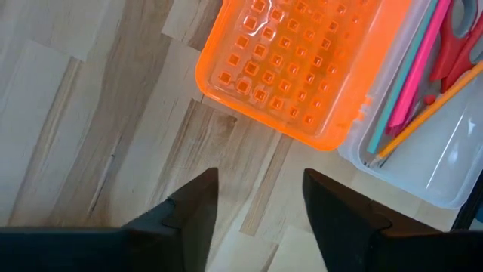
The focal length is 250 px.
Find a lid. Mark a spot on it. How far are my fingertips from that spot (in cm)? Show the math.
Where the fingertips would meet: at (266, 181), depth ≈ 11.0 cm
Lid: at (294, 53), depth ≈ 21.8 cm
Forward = object depth − fingertip depth = 21.8 − 11.0 = 10.8 cm
Right of the fingertips ≈ 3.6 cm
Down from the fingertips ≈ -9.5 cm
Total distance = √(forward² + right² + down²) = √(10.8² + 3.6² + (-9.5)²) = 14.8 cm
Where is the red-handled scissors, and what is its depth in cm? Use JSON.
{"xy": [456, 60], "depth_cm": 23.4}
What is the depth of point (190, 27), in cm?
20.3
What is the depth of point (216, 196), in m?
0.100
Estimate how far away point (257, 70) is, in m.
0.214
